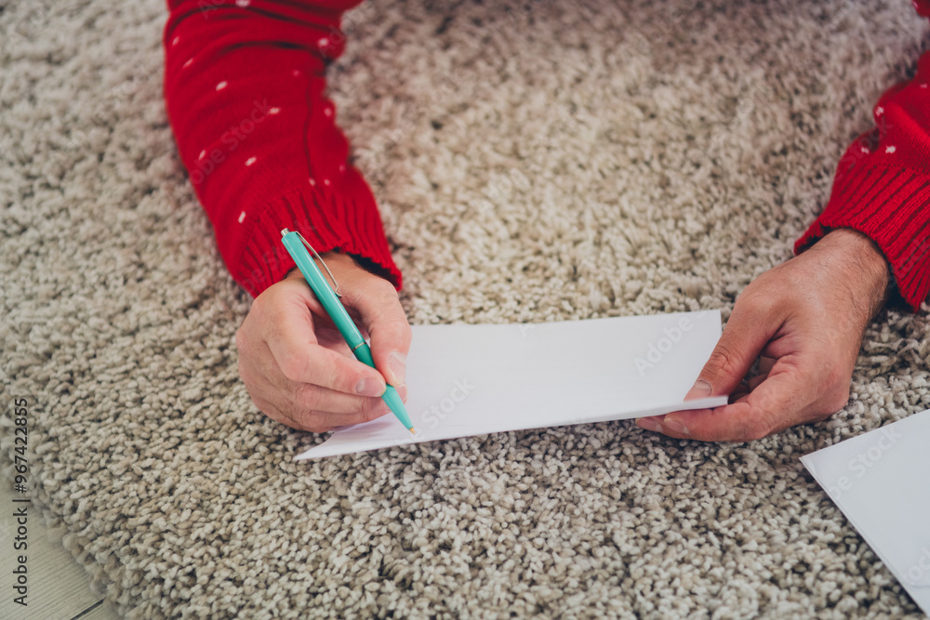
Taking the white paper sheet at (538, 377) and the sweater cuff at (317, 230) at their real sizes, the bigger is the white paper sheet.
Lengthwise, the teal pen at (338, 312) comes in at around 12.7 centimeters.
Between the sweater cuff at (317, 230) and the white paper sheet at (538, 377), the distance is 15.6 centimeters.
